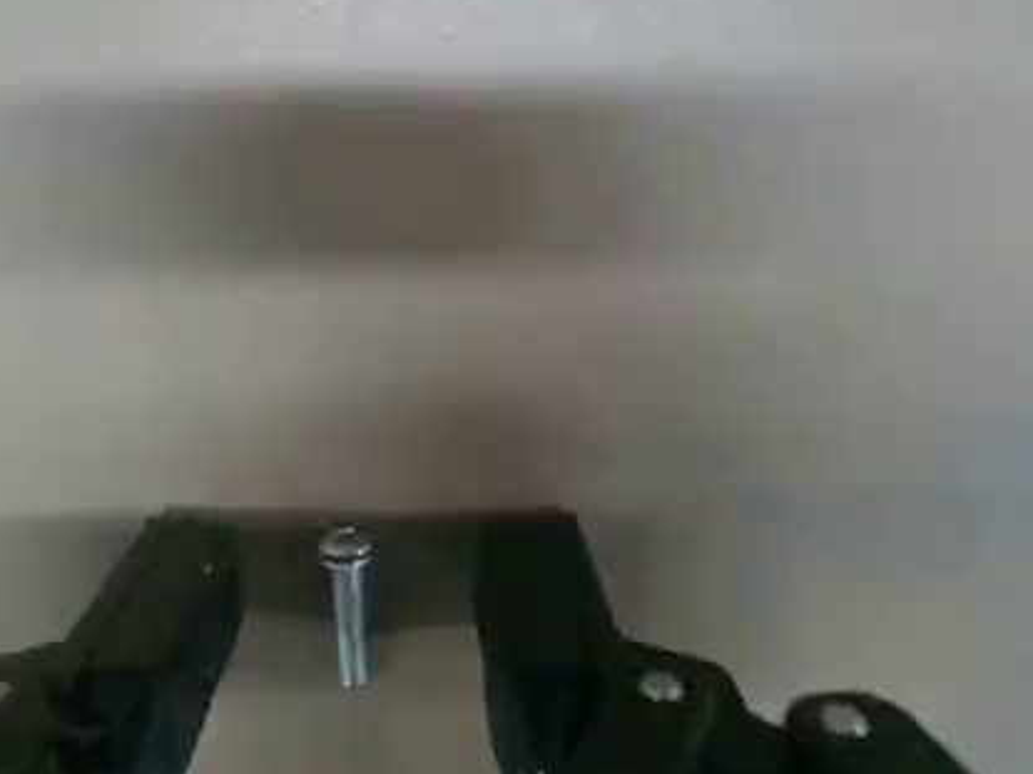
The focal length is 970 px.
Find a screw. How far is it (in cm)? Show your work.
Pixel: (347, 606)
Endpoints: (345, 523), (345, 688)
Apparent span = 688 − 523 = 165 px
Real span ≈ 2.9 cm
Depth = focal length × real span / apparent span = 970 × 2.9 / 165 = 17.0 cm
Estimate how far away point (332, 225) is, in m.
0.15
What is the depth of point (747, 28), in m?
0.15
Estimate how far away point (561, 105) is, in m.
0.15
